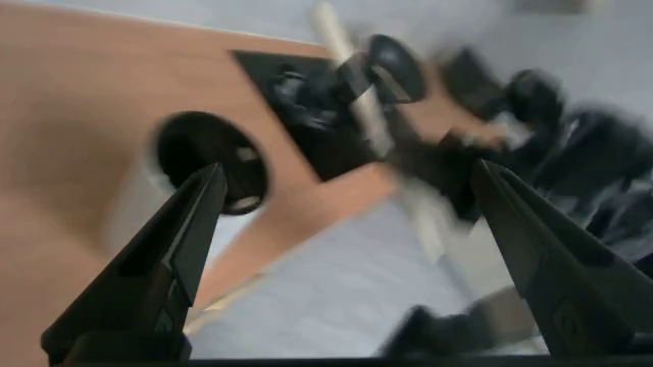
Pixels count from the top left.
closest between point (618, 99) and the holder seen at (133, 208)	The holder seen at (133, 208).
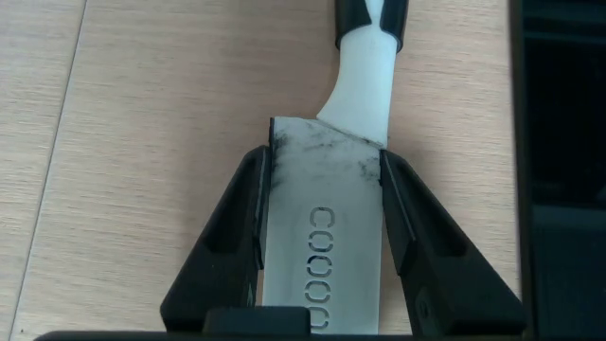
closest between the white-bladed knife seen at (327, 205) and point (460, 23)	The white-bladed knife seen at (327, 205).
